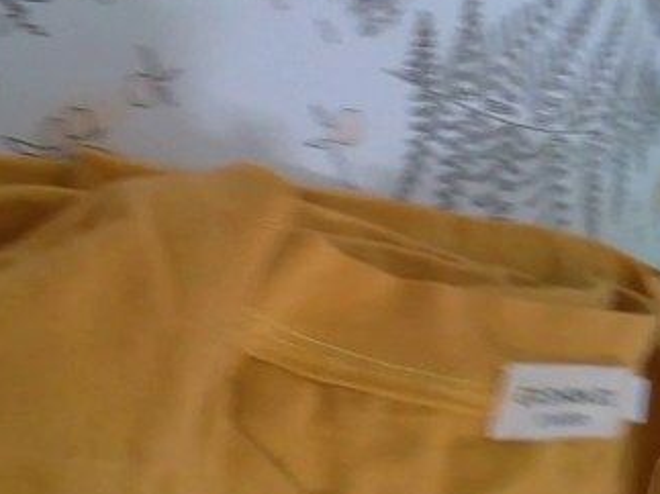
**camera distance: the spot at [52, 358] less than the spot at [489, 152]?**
Yep

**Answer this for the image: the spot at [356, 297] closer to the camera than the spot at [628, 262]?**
Yep

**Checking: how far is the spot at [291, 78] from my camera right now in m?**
That's 0.153 m.

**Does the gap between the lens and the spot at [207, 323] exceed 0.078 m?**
Yep

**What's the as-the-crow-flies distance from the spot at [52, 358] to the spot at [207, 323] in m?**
About 0.023 m apart.

